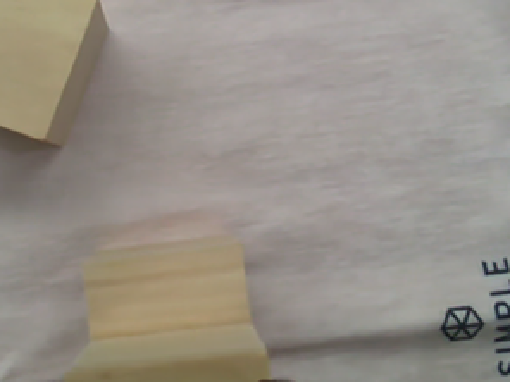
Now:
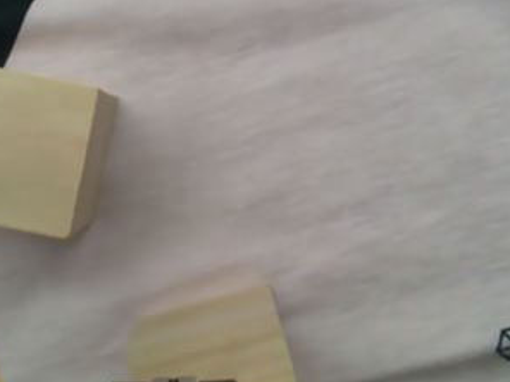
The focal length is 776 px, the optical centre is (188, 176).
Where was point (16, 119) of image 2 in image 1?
[10, 13]
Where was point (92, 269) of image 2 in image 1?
[55, 194]
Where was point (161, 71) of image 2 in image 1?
[155, 8]
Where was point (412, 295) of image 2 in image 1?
[368, 264]
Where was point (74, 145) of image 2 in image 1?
[65, 48]
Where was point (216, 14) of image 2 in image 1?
out of view
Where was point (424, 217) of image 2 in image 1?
[390, 190]
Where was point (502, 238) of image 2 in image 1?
[461, 220]
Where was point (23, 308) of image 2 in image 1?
out of view
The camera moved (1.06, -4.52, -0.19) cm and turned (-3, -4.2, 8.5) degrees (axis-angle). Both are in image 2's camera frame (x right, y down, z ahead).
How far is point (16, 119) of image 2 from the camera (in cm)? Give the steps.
In image 1: (10, 13)
Lens distortion: small
Corrected for the turn = (10, 13) rotated by (3, 4.2, -8.5) degrees = (42, -3)
Shift in y = -3 - 119 = -122 px
Pixels from centre = -3 - 176 = -179 px
Depth = (focal length * move down - pixels from centre * move ahead) / shift = (776 * (-4.52) - (-179) * (-0.19)) / (-122) = (-3507.52 - 34.01) / (-122) = -3541.53 / (-122) = 29.0 cm
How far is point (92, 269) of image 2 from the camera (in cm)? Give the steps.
In image 1: (55, 194)
Lens distortion: small
Corrected for the turn = (55, 194) rotated by (3, 4.2, -8.5) degrees = (114, 169)
Shift in y = 169 - 269 = -100 px
Pixels from centre = 169 - 176 = -7 px
Depth = (focal length * move down - pixels from centre * move ahead) / shift = (776 * (-4.52) - (-7) * (-0.19)) / (-100) = (-3507.52 - 1.33) / (-100) = -3508.85 / (-100) = 35.1 cm
